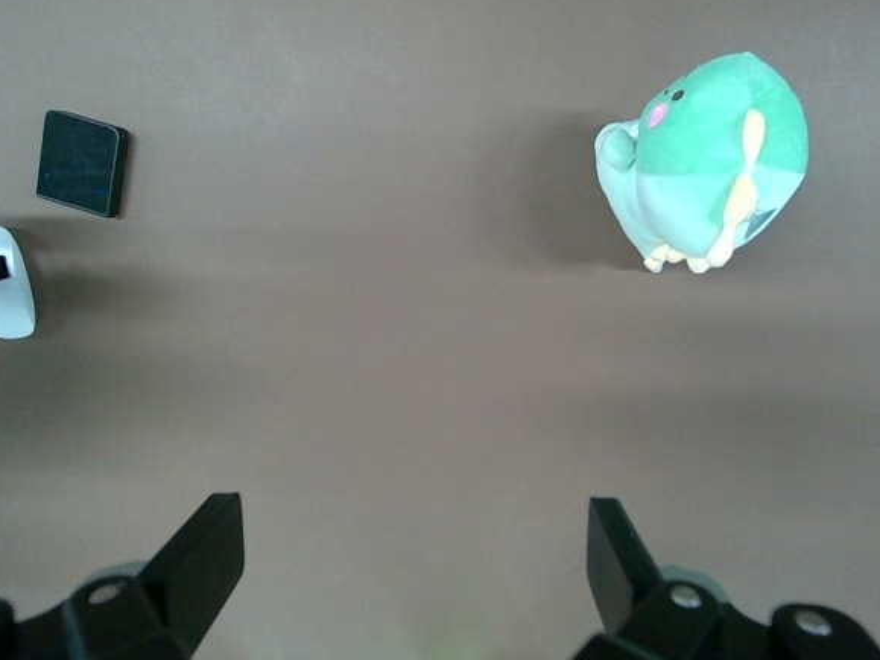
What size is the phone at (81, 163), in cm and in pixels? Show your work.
Real size ≈ 8.3 cm
Edges: (75, 208), (89, 119)
Size in pixels = √((89 - 75)² + (208 - 119)²) = 90 px
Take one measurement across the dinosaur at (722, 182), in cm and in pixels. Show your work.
Real size ≈ 10.7 cm
Edges: (664, 92), (756, 235)
Size in pixels = √((756 - 664)² + (235 - 92)²) = 170 px
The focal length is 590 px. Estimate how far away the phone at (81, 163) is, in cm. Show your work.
Depth = focal length × real size / size in pixels = 590 × 8.3 / 90 = 54.4 cm
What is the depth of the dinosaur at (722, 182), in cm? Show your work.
Depth = focal length × real size / size in pixels = 590 × 10.7 / 170 = 37.1 cm
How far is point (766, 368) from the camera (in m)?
0.544
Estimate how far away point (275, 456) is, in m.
0.597
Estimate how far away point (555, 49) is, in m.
0.509
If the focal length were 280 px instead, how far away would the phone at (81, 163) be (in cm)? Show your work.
Depth = focal length × real size / size in pixels = 280 × 8.3 / 90 = 25.8 cm
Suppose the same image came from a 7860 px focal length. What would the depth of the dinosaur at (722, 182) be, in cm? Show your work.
Depth = focal length × real size / size in pixels = 7860 × 10.7 / 170 = 494.7 cm
